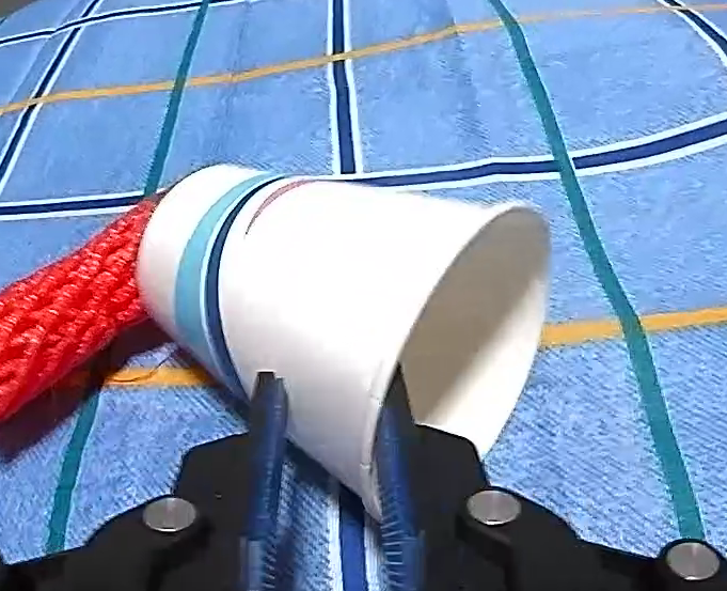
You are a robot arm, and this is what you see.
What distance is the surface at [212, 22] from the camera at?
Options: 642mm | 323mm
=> 323mm
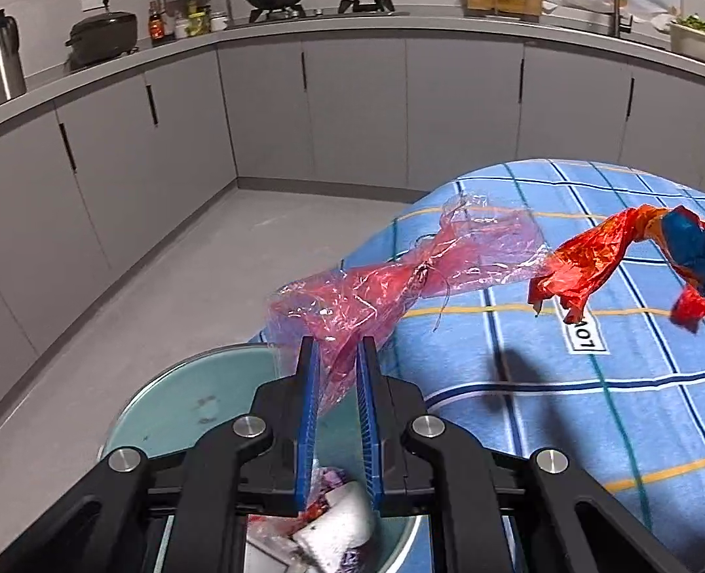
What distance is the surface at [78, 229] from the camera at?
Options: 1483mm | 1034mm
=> 1034mm
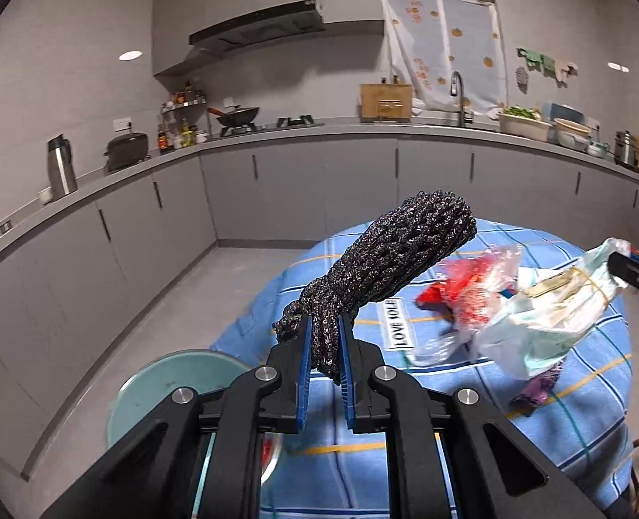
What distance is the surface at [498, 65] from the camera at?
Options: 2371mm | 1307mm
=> 1307mm
